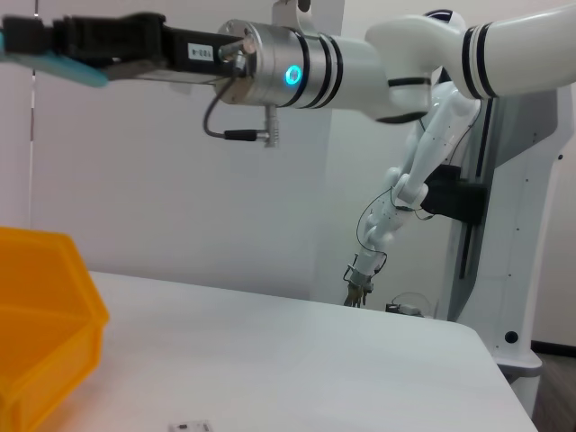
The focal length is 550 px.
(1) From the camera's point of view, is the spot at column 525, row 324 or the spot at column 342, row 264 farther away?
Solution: The spot at column 342, row 264
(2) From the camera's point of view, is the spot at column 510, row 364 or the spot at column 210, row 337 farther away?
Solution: The spot at column 510, row 364
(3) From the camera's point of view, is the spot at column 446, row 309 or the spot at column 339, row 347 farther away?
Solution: The spot at column 446, row 309
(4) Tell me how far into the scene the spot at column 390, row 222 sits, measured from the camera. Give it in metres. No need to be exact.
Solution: 1.8m
